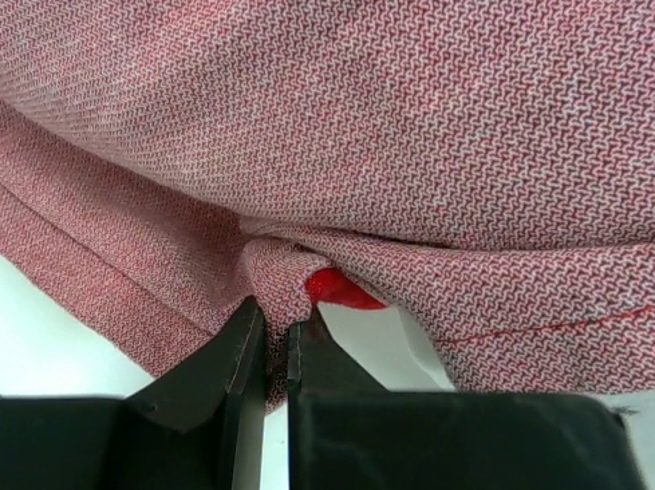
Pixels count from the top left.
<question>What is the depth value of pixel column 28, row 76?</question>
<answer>Approximately 14.0 cm</answer>
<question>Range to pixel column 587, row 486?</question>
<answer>Approximately 3.2 cm</answer>
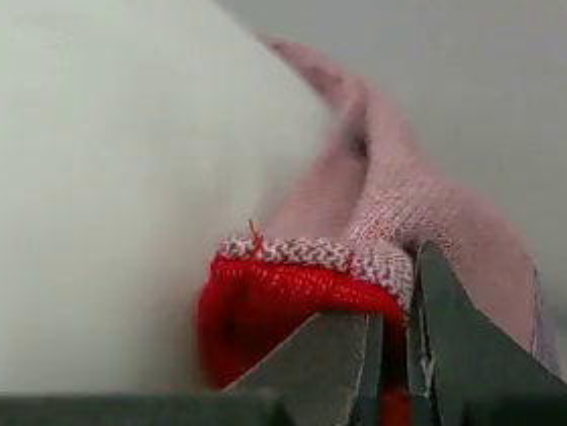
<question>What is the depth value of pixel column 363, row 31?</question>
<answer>Approximately 72.3 cm</answer>
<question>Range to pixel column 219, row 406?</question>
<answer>Approximately 3.6 cm</answer>
